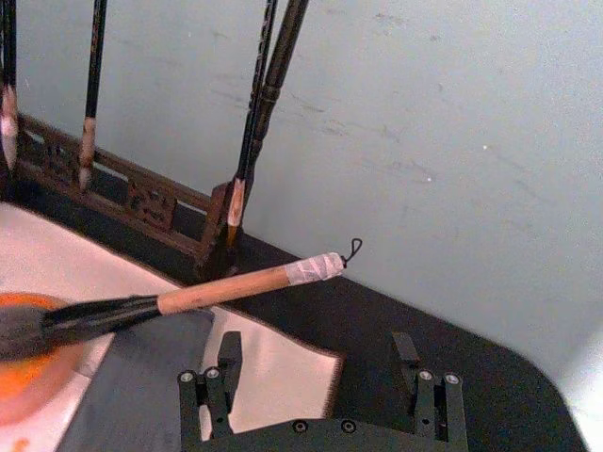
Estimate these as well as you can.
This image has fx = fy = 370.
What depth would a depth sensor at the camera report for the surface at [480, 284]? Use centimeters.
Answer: 43.7 cm
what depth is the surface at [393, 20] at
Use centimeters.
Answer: 36.3 cm
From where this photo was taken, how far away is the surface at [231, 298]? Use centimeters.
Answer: 22.7 cm
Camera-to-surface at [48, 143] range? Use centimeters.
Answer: 33.4 cm
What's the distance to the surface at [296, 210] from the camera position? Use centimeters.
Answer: 46.7 cm
